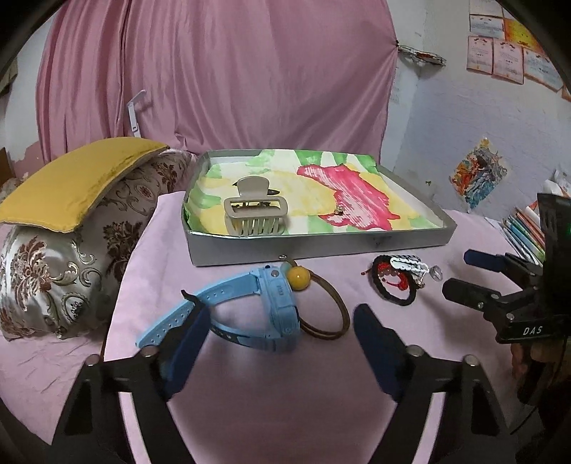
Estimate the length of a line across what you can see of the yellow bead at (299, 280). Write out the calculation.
Real size: about 1.9 cm
Endpoints: (295, 266), (303, 290)
Apparent size = sqrt((303 - 295)^2 + (290 - 266)^2) = 25 px
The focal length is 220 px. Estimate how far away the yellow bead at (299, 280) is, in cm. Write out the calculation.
Distance = focal length * real size / apparent size = 220 * 1.9 / 25 = 16.7 cm
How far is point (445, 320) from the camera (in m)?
0.165
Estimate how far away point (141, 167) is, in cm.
58.1
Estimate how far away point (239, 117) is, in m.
1.047
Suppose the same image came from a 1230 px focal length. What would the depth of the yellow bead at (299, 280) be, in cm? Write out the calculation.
Distance = focal length * real size / apparent size = 1230 * 1.9 / 25 = 93.5 cm
